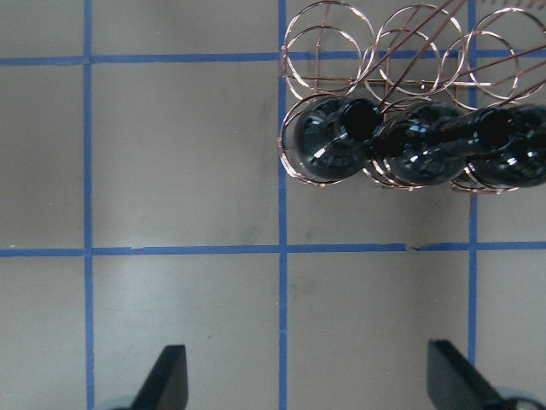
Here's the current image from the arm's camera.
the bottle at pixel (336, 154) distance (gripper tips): 18.3cm
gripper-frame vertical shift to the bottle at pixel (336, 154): up by 8.4cm
